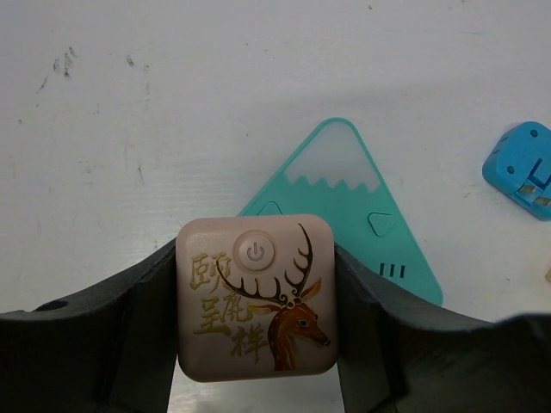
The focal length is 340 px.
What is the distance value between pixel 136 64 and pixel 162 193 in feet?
0.344

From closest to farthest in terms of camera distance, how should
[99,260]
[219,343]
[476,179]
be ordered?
[219,343] → [99,260] → [476,179]

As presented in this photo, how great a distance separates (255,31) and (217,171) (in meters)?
0.120

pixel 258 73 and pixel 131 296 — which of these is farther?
pixel 258 73

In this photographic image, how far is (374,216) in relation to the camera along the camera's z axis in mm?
198

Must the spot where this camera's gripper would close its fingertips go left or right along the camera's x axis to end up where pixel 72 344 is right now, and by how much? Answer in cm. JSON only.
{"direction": "left", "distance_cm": 3.1}

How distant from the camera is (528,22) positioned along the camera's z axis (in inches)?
11.05

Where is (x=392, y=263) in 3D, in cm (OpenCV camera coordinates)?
(7.0, 3.2, 19.8)

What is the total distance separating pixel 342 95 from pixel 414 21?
9.4 cm

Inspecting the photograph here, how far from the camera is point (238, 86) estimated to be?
0.256 m

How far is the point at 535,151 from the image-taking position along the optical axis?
0.240 m

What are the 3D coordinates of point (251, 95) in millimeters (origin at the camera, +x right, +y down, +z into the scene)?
(-17, -86, 255)

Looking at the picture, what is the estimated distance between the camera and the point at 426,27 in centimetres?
27.5

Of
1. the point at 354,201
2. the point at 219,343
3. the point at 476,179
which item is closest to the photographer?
the point at 219,343

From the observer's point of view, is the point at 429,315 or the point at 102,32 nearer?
the point at 429,315

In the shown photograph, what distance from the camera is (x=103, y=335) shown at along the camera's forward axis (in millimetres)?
73

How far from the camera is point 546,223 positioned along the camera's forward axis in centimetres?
24.7

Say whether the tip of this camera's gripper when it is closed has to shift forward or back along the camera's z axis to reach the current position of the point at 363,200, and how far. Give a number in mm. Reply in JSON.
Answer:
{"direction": "forward", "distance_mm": 50}

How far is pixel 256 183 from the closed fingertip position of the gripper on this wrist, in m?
0.099

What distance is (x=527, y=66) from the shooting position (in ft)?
0.894

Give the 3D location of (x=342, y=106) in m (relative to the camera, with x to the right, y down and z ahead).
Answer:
(0.052, -0.078, 0.257)

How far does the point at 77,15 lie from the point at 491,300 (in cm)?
37.6

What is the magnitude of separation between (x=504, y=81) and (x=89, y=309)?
32.4 cm

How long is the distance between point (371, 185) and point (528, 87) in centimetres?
18.3

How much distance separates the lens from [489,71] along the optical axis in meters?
0.270

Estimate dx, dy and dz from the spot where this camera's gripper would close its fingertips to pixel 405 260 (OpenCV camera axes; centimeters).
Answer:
(8.3, 1.3, 5.0)

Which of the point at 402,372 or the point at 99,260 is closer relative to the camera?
the point at 402,372
